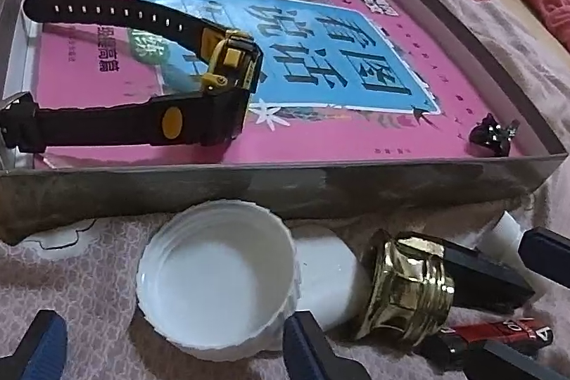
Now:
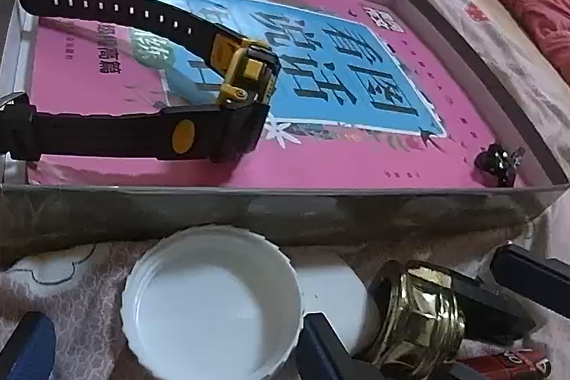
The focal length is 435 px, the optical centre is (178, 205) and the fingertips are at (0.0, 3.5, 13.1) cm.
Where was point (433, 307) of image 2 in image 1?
[419, 271]
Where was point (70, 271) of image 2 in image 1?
[74, 238]
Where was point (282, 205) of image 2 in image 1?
[267, 180]
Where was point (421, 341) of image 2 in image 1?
[407, 304]
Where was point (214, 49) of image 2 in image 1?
[203, 42]
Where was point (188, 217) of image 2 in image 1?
[179, 192]
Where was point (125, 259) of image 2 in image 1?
[128, 232]
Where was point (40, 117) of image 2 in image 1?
[42, 112]
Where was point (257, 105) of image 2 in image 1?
[238, 90]
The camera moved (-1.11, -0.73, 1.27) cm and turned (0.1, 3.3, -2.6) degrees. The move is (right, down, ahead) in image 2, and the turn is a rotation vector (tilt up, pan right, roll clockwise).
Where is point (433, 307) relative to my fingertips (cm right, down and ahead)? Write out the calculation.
Same point in image 1: (419, 271)
Lens distortion: too large to triangulate
Estimated depth ≈ 12.8 cm
Right of the camera ≈ 8.8 cm
Down from the camera ≈ 3.5 cm
From the fingertips = (right, down, depth) − fingertips = (8.8, 3.5, 12.8) − (0.0, 3.5, 13.1) = (8.8, 0.0, -0.3) cm
Between the fingers? no
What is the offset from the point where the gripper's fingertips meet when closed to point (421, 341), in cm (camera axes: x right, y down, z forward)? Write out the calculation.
Same point in image 1: (407, 304)
Lens distortion: too large to triangulate
Estimated depth ≈ 12.4 cm
Right of the camera ≈ 8.1 cm
Down from the camera ≈ 4.5 cm
From the fingertips = (right, down, depth) − fingertips = (8.1, 4.5, 12.4) − (0.0, 3.5, 13.1) = (8.1, 1.0, -0.7) cm
Between the fingers? no
